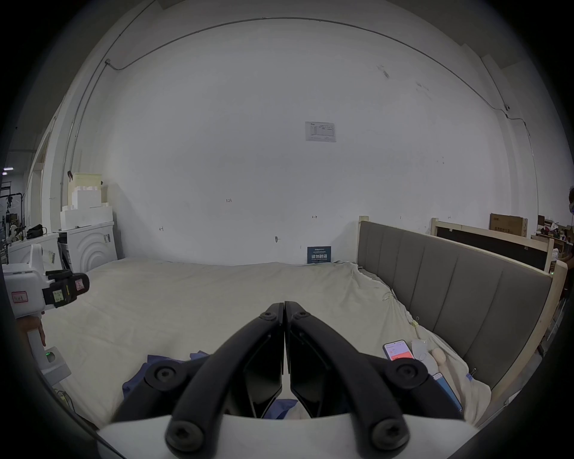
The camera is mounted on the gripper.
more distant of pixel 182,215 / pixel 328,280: pixel 182,215
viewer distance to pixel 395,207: 1.180 meters
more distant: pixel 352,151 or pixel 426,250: pixel 352,151
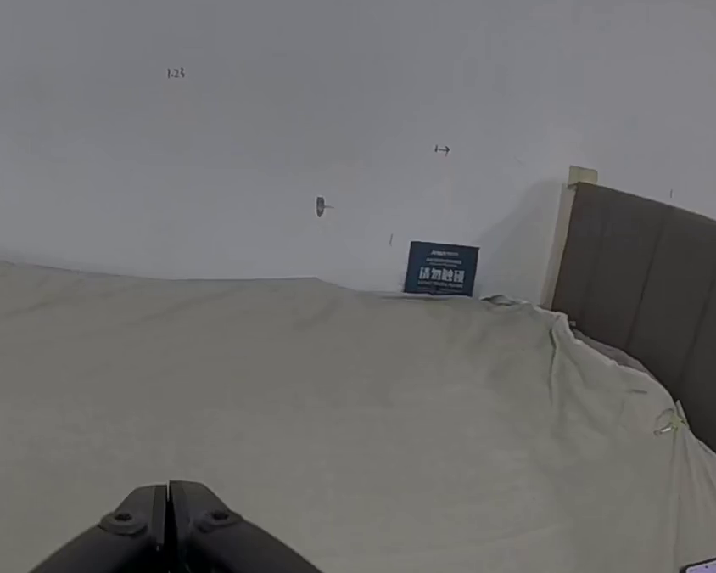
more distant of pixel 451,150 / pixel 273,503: pixel 451,150
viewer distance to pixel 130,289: 0.893 meters
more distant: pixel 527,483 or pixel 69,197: pixel 69,197
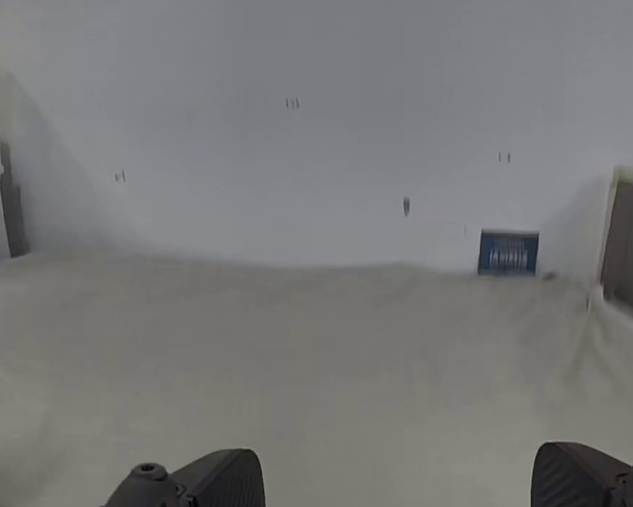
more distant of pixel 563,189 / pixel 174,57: pixel 174,57
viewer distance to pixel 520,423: 0.471 meters
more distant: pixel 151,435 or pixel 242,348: pixel 242,348
